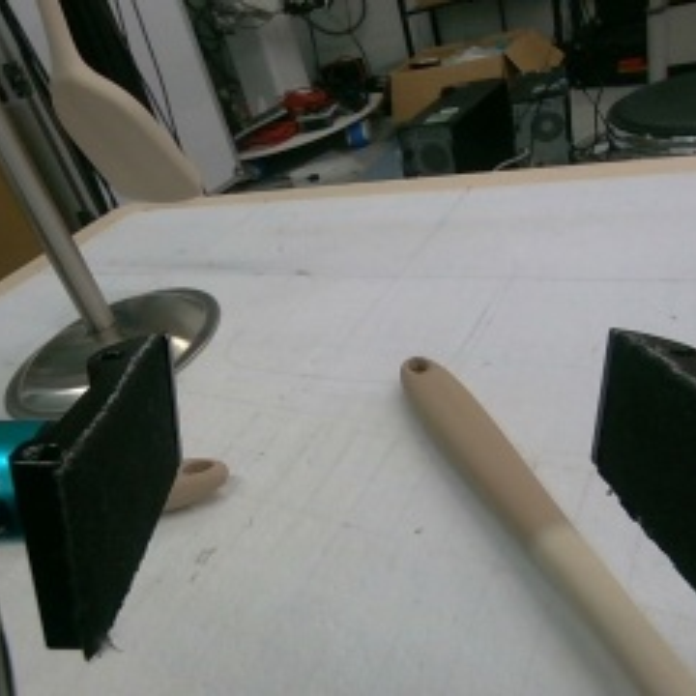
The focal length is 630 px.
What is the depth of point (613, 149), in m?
1.101
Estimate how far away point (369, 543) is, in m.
0.226
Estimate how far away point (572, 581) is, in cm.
17.6
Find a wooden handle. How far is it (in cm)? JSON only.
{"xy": [459, 427], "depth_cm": 23.8}
